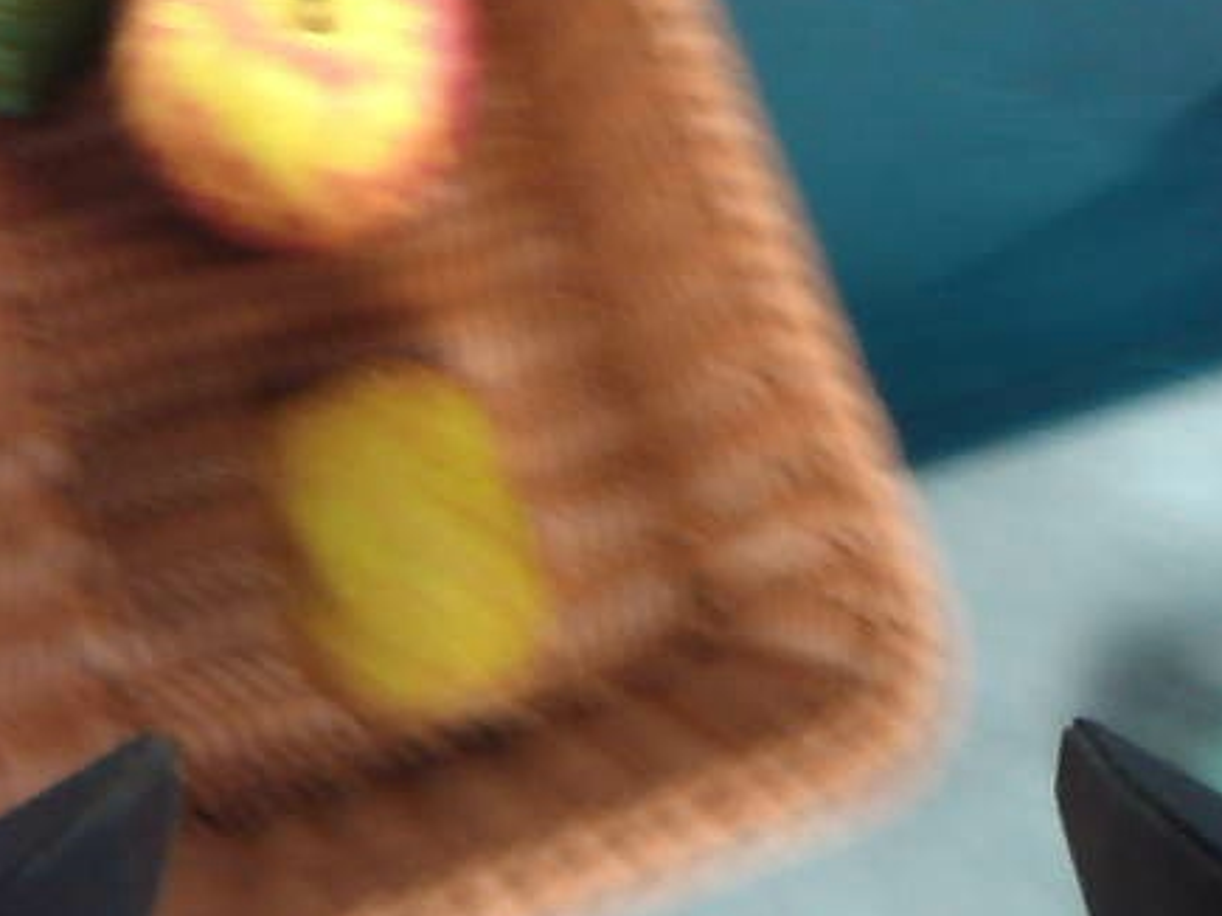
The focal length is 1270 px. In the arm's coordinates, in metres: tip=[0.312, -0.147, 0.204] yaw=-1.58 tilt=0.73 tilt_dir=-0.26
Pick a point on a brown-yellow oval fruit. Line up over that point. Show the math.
Brown-yellow oval fruit: pixel (422, 594)
Going straight down, the gripper lands at: (489, 836)
Offset right in the image ≈ -0.014 m
Offset up in the image ≈ 0.044 m
Image right, in the arm's axes = (cos(yaw), sin(yaw)) = (cos(-1.58), sin(-1.58)) = (-0.009, -1.000)
Image up, in the arm's axes = (-sin(yaw), cos(yaw)) = (1.000, -0.009)
Move = offset right * image right + offset up * image up = -0.014 * (-0.009, -1.000) + 0.044 * (1.000, -0.009) = (0.044, 0.014) m
Goal = tip + move = (0.312, -0.147) + (0.044, 0.014) = (0.356, -0.133) m
Length of the move = sqrt(0.044^2 + 0.014^2) = 0.046 m
Lined up to begin with (within 0.02 m)? 0.046 >= 0.02, so no
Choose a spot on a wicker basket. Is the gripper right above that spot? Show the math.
Wicker basket: pixel (23, 369)
Going straight down, the gripper lands at: (489, 836)
Offset right in the image ≈ -0.100 m
Offset up in the image ≈ 0.098 m
Image right, in the arm's axes = (cos(yaw), sin(yaw)) = (cos(-1.58), sin(-1.58)) = (-0.009, -1.000)
Image up, in the arm's axes = (-sin(yaw), cos(yaw)) = (1.000, -0.009)
Move = offset right * image right + offset up * image up = -0.100 * (-0.009, -1.000) + 0.098 * (1.000, -0.009) = (0.099, 0.099) m
Goal = tip + move = (0.312, -0.147) + (0.099, 0.099) = (0.411, -0.048) m
Length of the move = sqrt(0.099^2 + 0.099^2) = 0.140 m
Lined up (within 0.02 m)? 0.140 >= 0.02, so no
